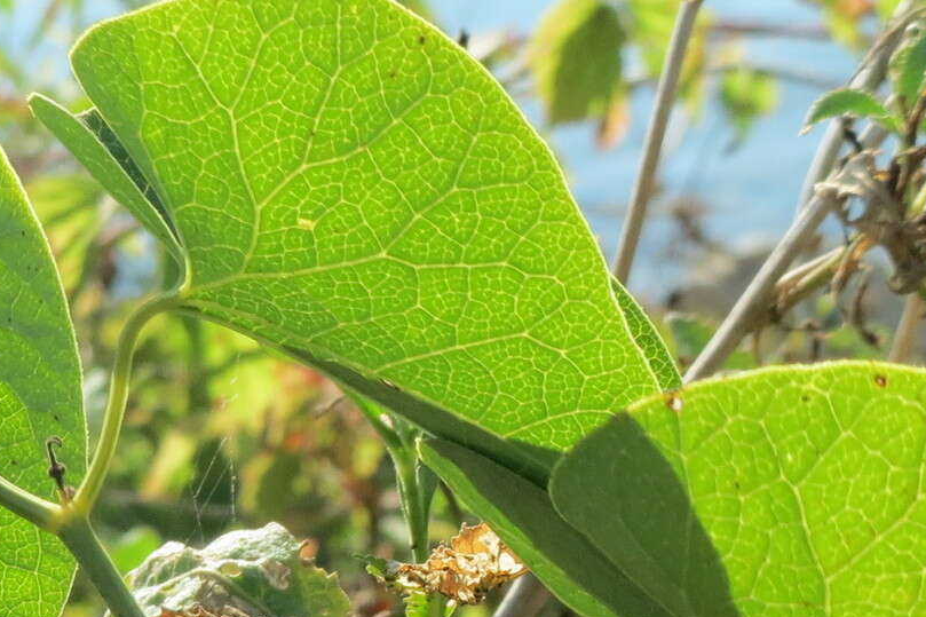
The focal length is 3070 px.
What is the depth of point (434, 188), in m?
0.208
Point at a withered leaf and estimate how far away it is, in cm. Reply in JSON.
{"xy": [460, 568], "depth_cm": 24.5}
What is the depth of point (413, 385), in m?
0.217
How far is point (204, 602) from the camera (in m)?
0.248
